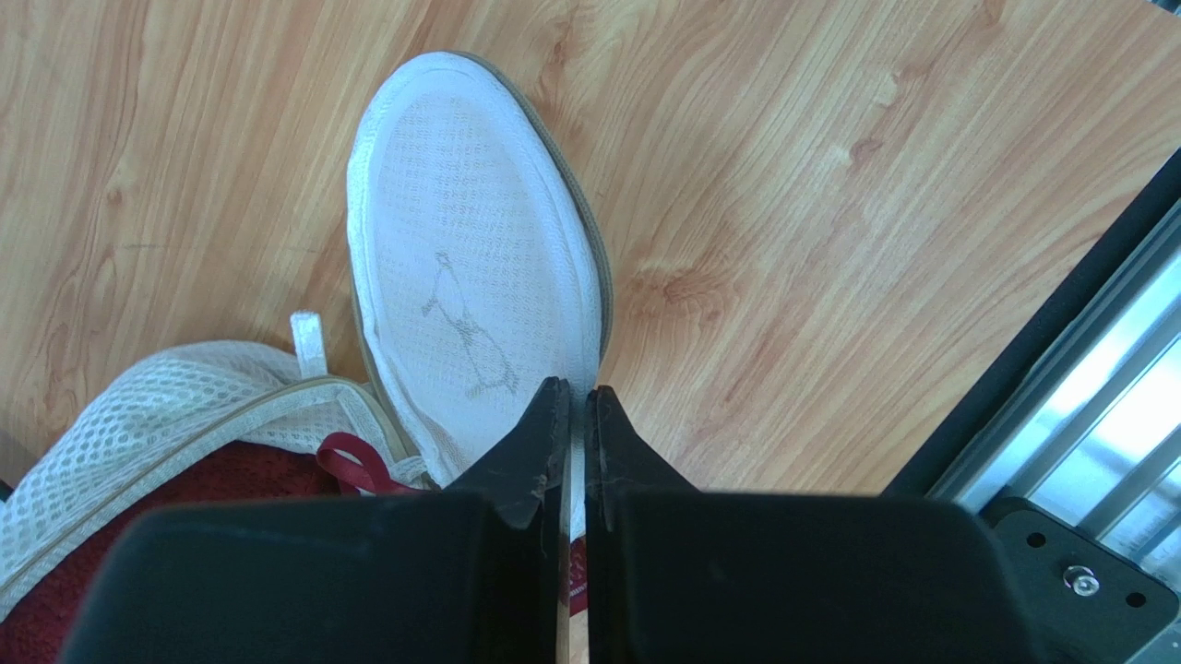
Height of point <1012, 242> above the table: 0 mm.
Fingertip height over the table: 102 mm.
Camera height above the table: 241 mm.
